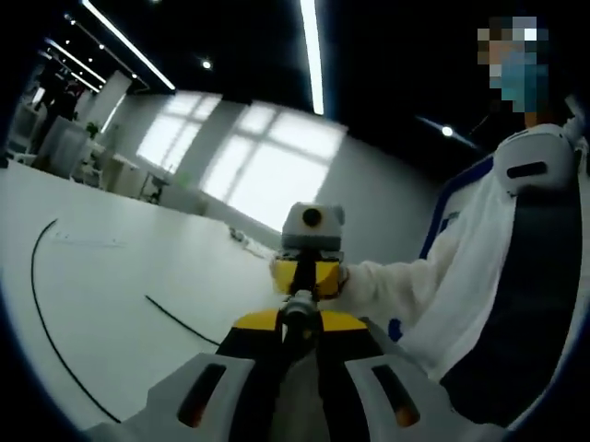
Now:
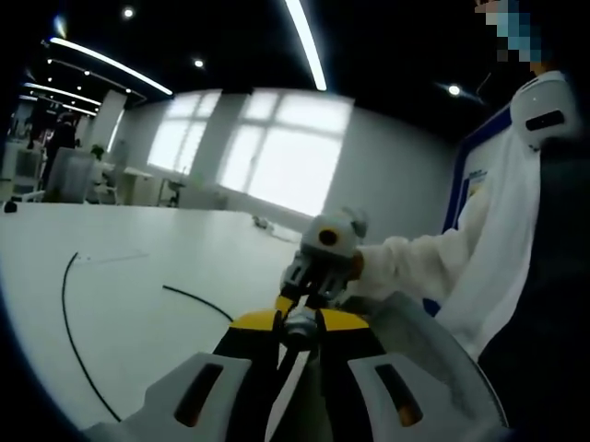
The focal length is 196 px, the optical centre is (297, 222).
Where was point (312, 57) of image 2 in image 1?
[316, 78]
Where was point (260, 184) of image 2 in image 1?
[242, 196]
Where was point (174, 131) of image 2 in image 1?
[169, 127]
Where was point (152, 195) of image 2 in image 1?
[135, 187]
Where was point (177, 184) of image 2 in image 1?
[161, 181]
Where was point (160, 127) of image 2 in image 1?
[156, 120]
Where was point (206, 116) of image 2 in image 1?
[202, 119]
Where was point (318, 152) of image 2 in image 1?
[304, 174]
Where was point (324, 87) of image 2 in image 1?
[320, 111]
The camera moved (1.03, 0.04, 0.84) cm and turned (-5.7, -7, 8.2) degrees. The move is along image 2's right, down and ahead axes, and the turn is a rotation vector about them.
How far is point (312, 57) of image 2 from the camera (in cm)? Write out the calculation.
In image 1: (316, 78)
Lens distortion: too large to triangulate
Depth by eye ≈ 146.7 cm
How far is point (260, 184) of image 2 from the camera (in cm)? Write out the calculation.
In image 1: (242, 196)
Lens distortion: small
Corrected for the turn = (242, 196) rotated by (5.7, 7, -8.2) degrees = (262, 183)
Disparity in x = 262 - 260 = 2 px, too small to triangulate
Depth by eye ≈ 261.1 cm
